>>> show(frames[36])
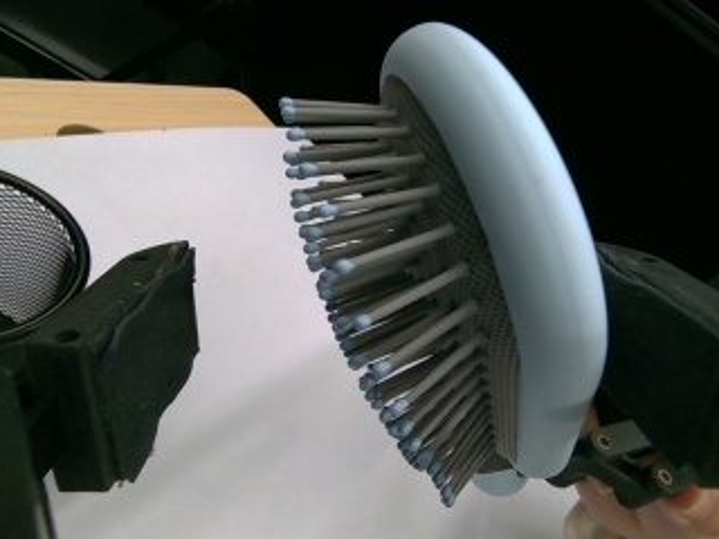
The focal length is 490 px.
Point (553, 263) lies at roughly 0.08 meters from the camera.
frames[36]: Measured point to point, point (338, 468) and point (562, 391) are 0.25 meters apart.
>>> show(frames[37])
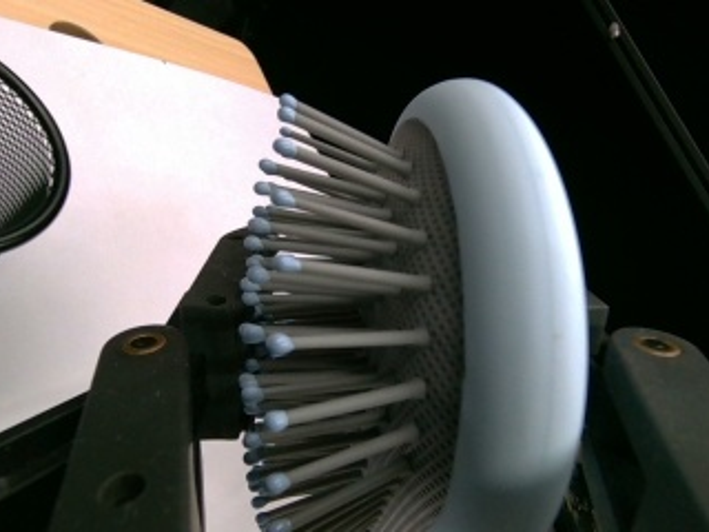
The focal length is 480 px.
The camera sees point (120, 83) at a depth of 0.35 meters.
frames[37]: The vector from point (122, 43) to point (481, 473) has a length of 0.46 meters.
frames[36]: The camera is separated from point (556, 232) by 0.08 meters.
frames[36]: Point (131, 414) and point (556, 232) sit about 0.07 meters from each other.
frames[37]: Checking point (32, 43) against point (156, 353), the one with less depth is point (156, 353).
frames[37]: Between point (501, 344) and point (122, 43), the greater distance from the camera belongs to point (122, 43).
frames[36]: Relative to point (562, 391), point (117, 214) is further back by 0.26 meters.
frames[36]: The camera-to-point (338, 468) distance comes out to 0.32 meters.
